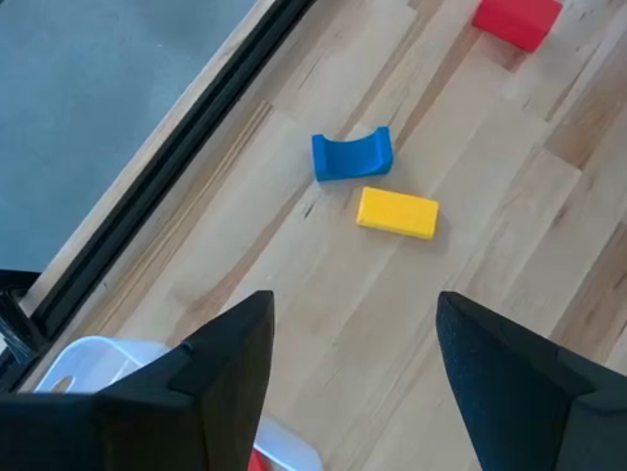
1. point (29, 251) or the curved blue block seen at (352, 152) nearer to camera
curved blue block seen at (352, 152)
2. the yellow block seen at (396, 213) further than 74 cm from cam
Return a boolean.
False
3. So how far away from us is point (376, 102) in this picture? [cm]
36.5
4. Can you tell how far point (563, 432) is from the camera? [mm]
61
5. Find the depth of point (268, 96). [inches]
14.7
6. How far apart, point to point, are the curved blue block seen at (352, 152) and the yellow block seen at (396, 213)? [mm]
63
